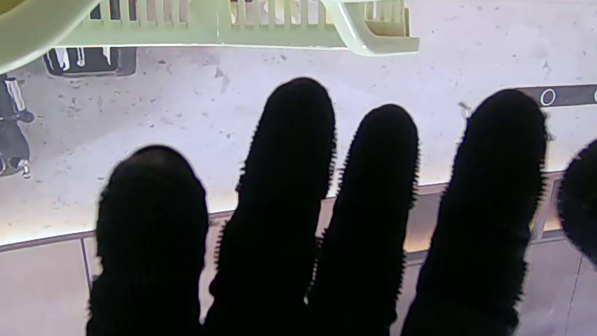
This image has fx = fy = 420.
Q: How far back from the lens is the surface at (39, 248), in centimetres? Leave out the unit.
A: 53.2
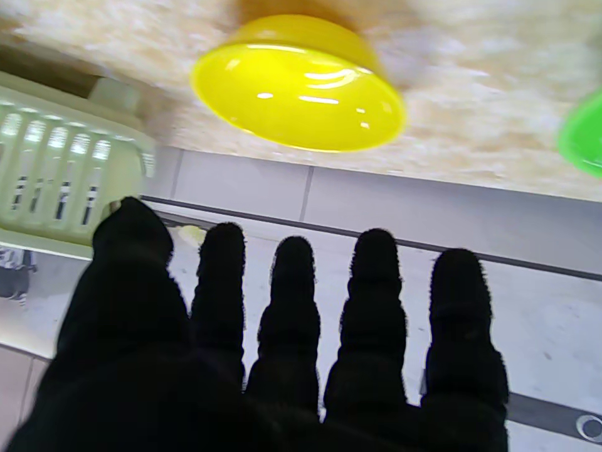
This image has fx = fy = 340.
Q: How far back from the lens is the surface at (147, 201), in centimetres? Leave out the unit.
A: 60.6
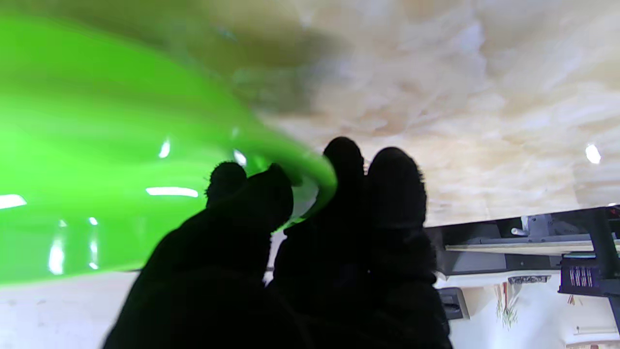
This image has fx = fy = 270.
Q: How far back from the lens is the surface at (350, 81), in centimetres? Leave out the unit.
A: 10.0
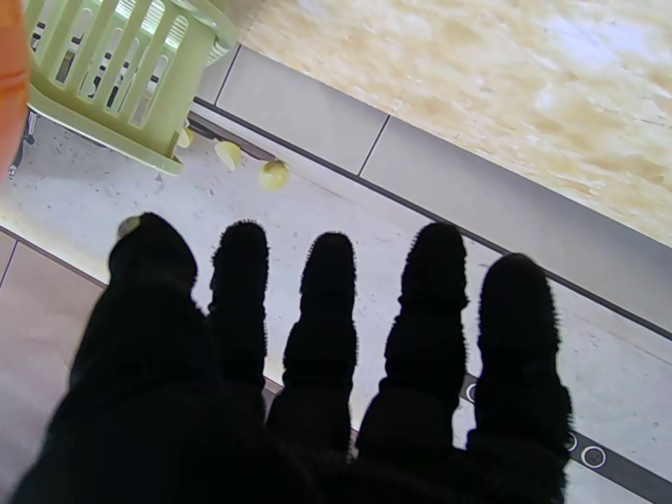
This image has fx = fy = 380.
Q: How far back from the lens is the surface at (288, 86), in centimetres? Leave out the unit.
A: 54.3
